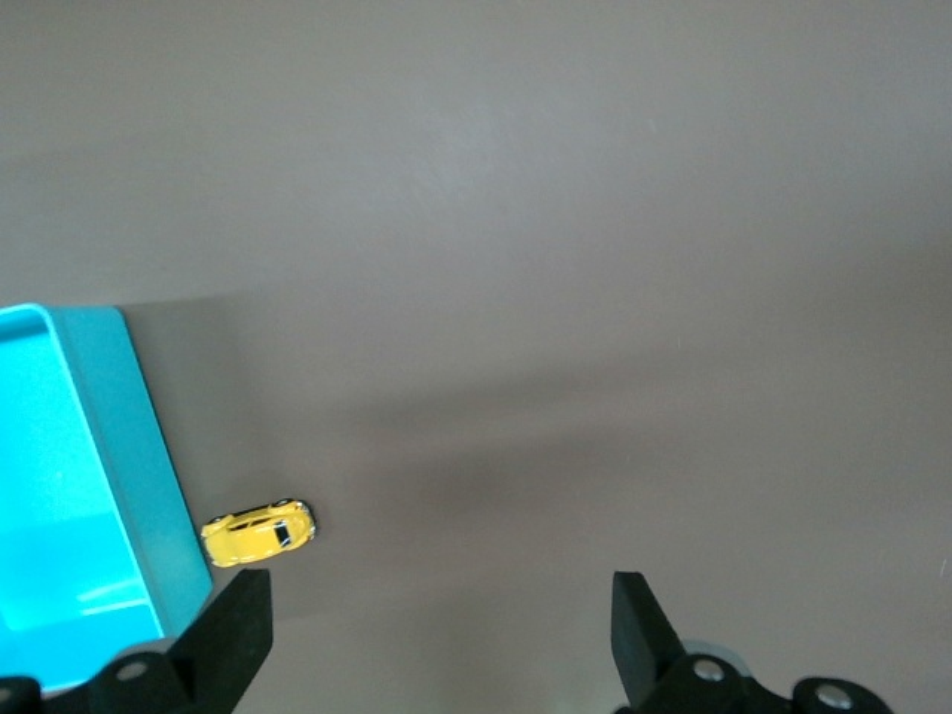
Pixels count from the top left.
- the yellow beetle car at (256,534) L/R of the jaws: left
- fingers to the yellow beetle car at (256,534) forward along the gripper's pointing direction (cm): 37.3
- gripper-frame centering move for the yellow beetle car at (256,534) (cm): 20.4 left, 13.5 down
